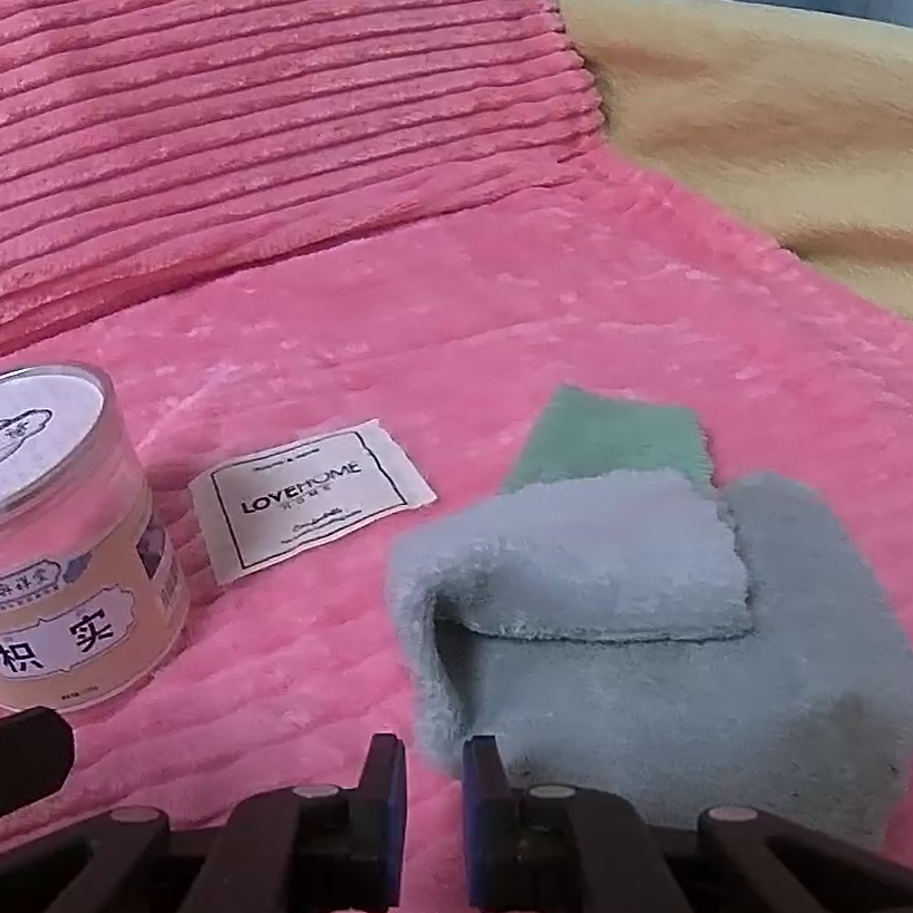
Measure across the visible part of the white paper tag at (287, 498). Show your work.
Actual size ≈ 8.6 cm
Edge pixels: (202, 532), (404, 452)
Apparent size = √((404 - 202)² + (532 - 452)²) = 217 px
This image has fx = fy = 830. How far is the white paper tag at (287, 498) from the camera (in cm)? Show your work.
Distance = focal length · actual size / apparent size = 830 · 8.6 / 217 = 32.9 cm
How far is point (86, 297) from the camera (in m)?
0.475
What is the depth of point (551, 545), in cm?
21.4
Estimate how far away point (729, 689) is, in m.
0.198
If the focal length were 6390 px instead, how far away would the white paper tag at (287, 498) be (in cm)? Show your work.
Distance = focal length · actual size / apparent size = 6390 · 8.6 / 217 = 253.2 cm
